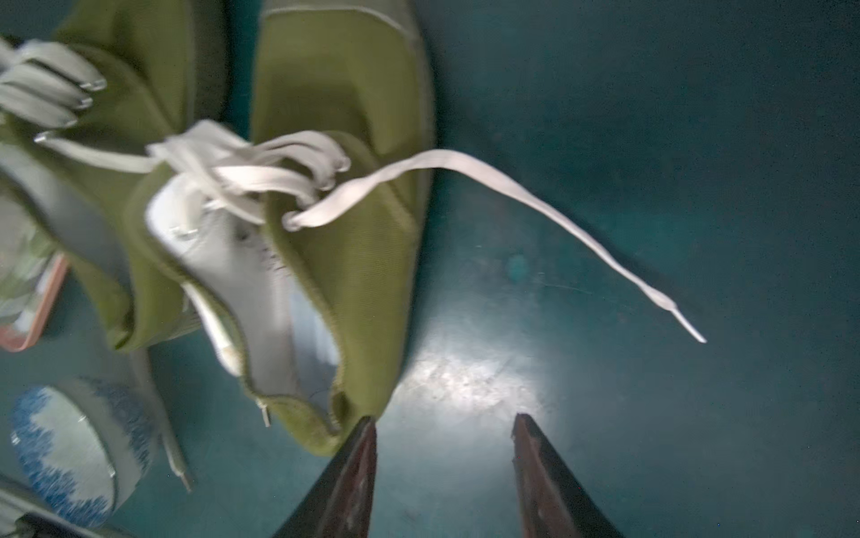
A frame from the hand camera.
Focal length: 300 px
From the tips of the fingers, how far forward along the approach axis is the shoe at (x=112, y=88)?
126 millimetres
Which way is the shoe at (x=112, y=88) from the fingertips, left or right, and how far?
left: 184 millimetres
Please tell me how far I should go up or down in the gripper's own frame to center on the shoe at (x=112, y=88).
up: 95 millimetres
